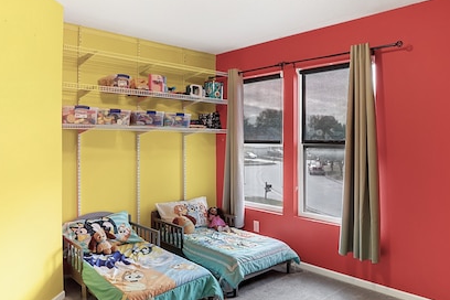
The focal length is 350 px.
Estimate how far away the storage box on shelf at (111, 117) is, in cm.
355.9
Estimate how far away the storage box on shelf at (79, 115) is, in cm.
328.7
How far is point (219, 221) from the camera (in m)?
4.275
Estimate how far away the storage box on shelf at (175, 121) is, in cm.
407.4
